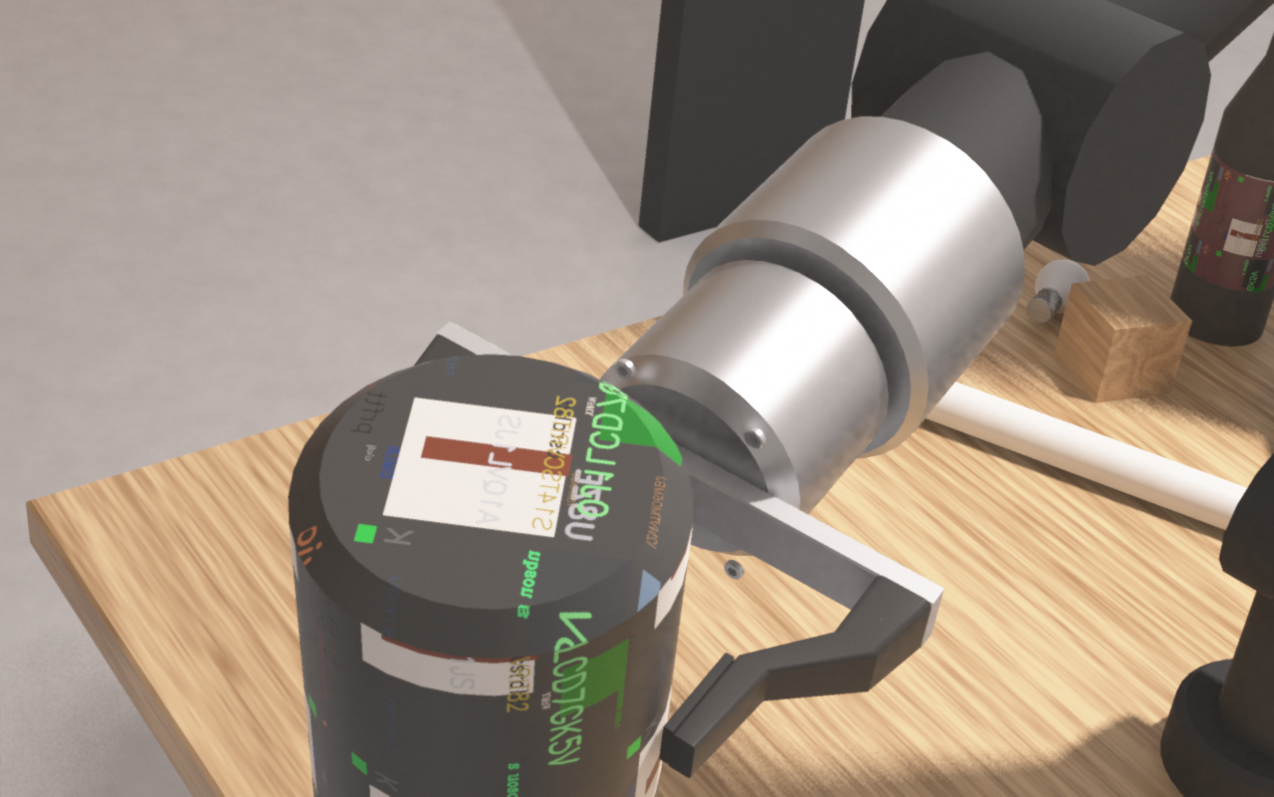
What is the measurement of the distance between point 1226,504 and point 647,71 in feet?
8.198

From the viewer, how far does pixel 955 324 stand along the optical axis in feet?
1.539

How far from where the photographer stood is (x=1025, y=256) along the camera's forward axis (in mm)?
1289

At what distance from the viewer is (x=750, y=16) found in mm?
2830

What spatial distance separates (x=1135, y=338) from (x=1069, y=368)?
2.13 inches

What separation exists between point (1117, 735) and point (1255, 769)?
0.076 m

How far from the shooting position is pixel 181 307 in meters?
2.712

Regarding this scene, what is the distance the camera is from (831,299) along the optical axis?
1.487 ft

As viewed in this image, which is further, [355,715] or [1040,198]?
[1040,198]

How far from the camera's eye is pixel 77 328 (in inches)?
104.27

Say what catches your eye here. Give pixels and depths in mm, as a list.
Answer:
- bulb (1054,289): 1208 mm

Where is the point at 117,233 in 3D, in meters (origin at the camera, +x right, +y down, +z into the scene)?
(-0.747, -0.237, 2.854)

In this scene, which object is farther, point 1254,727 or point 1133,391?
point 1133,391

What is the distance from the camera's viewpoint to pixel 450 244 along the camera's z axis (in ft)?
9.555

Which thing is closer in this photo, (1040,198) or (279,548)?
(1040,198)

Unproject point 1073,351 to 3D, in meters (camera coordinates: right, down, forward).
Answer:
(0.258, -0.028, 1.171)

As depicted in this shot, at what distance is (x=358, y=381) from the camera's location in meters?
2.607

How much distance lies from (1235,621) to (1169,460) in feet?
0.346
